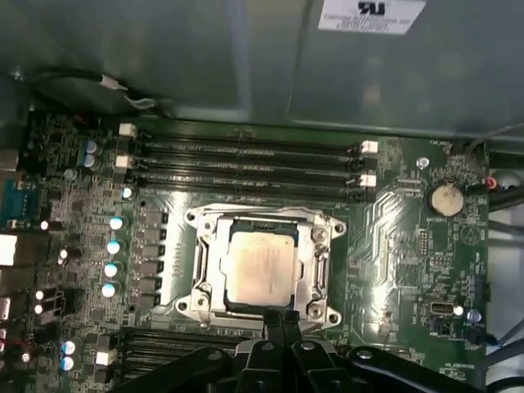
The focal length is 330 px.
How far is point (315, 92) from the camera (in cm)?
16.3
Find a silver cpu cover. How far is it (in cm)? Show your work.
Position in the image: (263, 257)
Opposite edges: (194, 263), (328, 271)
Apparent size = sqrt((328 - 194)^2 + (271 - 263)^2) = 134 px
Physical size: about 8.3 cm
Depth = focal length * physical size / apparent size = 330 * 8.3 / 134 = 20.4 cm
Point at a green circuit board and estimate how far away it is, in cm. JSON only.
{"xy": [404, 258], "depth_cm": 20.4}
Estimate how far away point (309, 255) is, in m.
0.20
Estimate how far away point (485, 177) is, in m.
0.21
